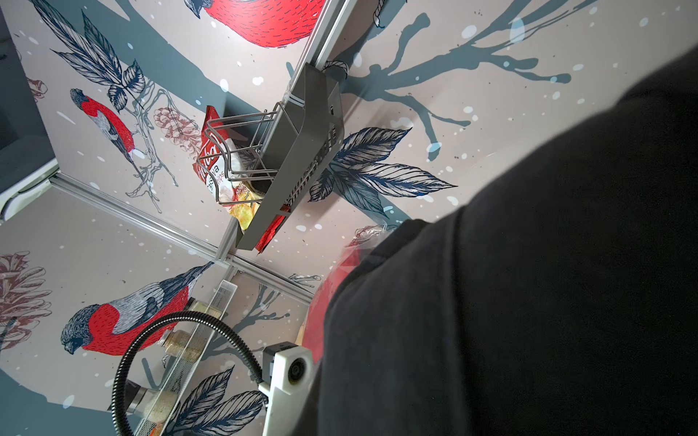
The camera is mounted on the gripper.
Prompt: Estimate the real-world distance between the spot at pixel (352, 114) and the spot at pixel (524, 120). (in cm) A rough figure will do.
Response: 31 centimetres

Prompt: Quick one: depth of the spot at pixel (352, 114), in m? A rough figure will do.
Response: 0.49 metres

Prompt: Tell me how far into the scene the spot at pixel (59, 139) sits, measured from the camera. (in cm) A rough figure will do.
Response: 67 centimetres

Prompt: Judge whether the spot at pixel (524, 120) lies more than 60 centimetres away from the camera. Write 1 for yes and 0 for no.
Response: 0

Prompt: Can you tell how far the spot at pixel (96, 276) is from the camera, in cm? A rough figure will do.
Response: 74 centimetres

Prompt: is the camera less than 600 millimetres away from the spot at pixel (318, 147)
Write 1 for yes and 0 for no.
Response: 1

